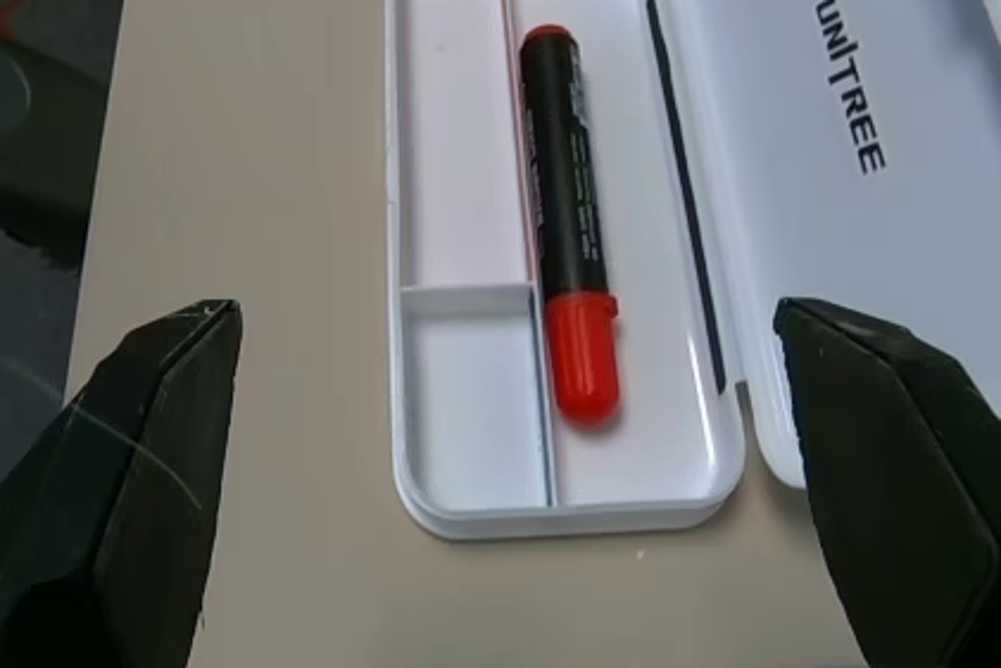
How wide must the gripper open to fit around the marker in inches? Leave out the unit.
0.7
